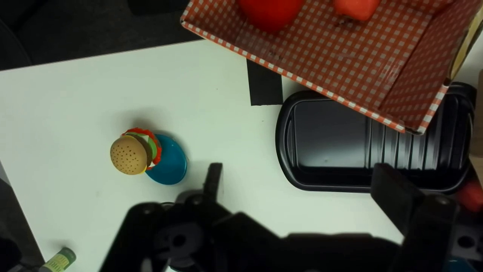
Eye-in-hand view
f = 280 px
- Estimate the toy burger's real width, not how big it looks in the image. Answer in inches.
- 3 in
